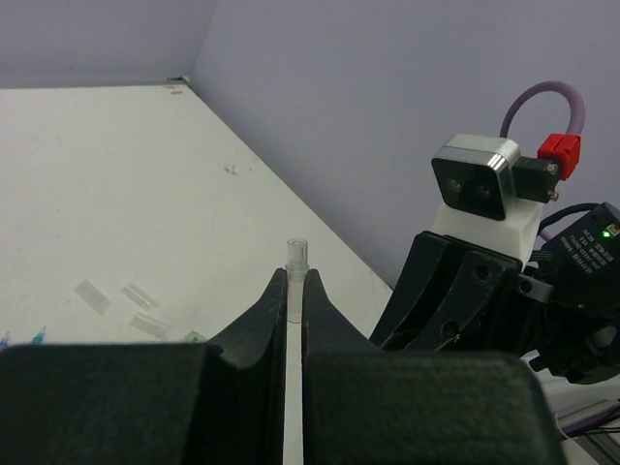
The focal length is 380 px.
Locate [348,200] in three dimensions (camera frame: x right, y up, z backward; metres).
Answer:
(0.065, 0.072, -0.769)

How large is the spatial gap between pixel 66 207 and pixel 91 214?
0.030 m

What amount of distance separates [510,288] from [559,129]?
1.549 feet

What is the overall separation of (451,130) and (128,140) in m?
0.538

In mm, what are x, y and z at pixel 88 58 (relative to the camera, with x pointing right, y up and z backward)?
(-404, 314, -664)

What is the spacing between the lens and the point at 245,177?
722 millimetres

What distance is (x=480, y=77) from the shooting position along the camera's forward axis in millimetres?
581

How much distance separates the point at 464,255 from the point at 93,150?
0.571m

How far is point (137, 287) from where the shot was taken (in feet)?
1.519

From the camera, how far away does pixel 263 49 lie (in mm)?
761

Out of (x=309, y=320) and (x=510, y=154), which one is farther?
(x=510, y=154)

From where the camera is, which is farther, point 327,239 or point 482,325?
point 327,239

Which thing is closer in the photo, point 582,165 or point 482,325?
point 482,325

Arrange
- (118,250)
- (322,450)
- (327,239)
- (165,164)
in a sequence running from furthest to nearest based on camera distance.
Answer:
(327,239) → (165,164) → (118,250) → (322,450)

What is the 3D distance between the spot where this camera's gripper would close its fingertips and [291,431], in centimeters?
9.0

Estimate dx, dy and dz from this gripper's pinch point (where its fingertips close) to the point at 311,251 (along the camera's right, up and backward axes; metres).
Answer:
(0.000, -0.004, -0.531)

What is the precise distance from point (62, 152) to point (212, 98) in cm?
40.6

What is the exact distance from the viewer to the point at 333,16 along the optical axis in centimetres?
66.7

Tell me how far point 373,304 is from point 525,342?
1.540ft

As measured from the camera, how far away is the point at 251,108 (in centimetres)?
82.1

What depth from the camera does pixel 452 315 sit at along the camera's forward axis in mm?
189

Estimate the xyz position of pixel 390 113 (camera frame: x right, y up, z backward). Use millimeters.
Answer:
(133, 216, -670)

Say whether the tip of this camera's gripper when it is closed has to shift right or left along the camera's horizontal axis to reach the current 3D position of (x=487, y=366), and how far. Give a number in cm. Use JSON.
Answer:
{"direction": "right", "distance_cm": 2.4}

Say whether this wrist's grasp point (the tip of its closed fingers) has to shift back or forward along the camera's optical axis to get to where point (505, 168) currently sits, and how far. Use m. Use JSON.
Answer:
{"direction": "forward", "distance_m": 0.042}

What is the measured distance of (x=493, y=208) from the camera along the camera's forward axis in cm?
20.4

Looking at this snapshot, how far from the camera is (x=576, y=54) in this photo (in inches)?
20.08

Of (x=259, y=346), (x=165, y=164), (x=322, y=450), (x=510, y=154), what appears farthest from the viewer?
(x=165, y=164)
